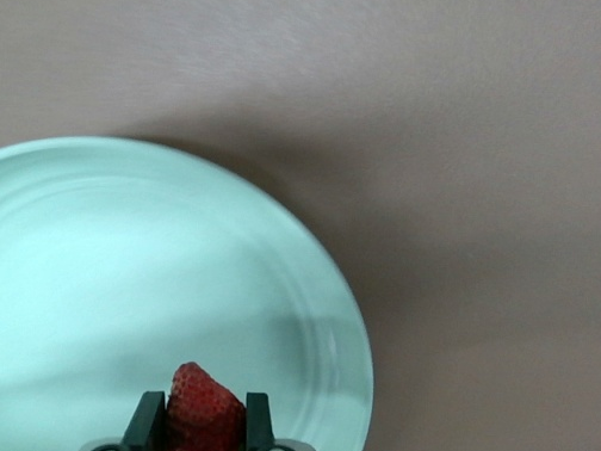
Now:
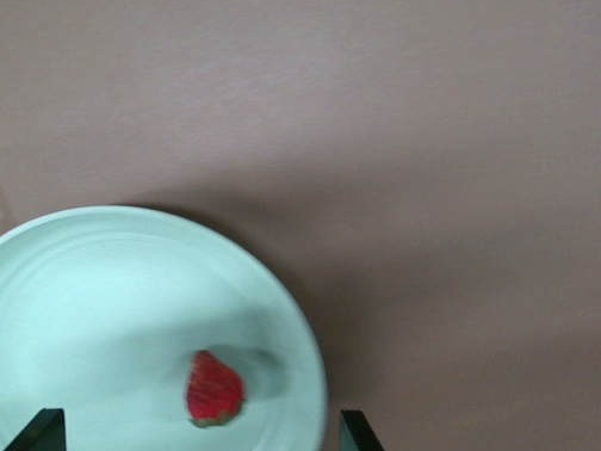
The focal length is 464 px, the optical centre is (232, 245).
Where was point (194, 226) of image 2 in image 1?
[206, 166]
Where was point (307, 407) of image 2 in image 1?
[349, 404]
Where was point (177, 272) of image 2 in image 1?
[181, 230]
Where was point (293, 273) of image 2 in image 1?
[335, 232]
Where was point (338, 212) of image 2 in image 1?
[398, 151]
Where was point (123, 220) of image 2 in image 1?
[107, 158]
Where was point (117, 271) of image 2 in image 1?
[103, 228]
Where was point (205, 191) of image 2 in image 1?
[219, 120]
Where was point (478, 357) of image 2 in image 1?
[569, 341]
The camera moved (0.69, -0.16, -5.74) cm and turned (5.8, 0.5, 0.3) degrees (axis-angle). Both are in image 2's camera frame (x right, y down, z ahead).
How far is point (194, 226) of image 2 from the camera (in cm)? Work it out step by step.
Match in image 1: (206, 166)
Lens distortion: small
With the camera's turn undone = (206, 166) rotated by (-5.8, -0.5, -0.3) degrees = (202, 214)
Parallax in y = 214 - 226 = -12 px
Pixels from centre = 214 - 245 = -31 px
Depth = (focal length × move down - pixels from centre × move ahead) / parallax = (464 × (-0.16) - (-31) × (-5.74)) / (-12) = (-74.24 - 177.94) / (-12) = -252.18 / (-12) = 21.0 cm
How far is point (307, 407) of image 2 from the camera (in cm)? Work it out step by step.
Match in image 1: (349, 404)
Lens distortion: small
With the camera's turn undone = (349, 404) rotated by (-5.8, -0.5, -0.3) degrees = (350, 457)
Parallax in y = 457 - 407 = 50 px
Pixels from centre = 457 - 245 = 212 px
Depth = (focal length × move down - pixels from centre × move ahead) / parallax = (464 × (-0.16) - 212 × (-5.74)) / 50 = (-74.24 - (-1216.88)) / 50 = 1142.64 / 50 = 22.9 cm
